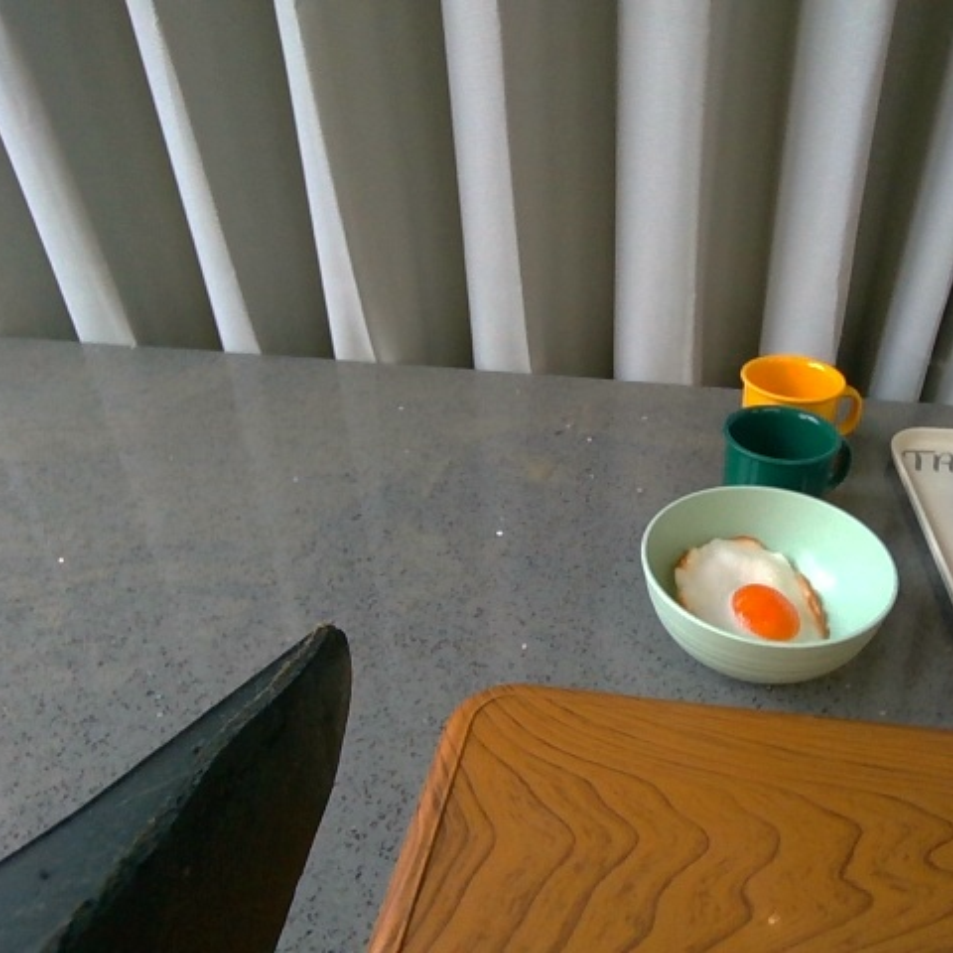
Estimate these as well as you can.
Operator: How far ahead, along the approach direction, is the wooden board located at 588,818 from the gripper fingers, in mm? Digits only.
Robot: 135
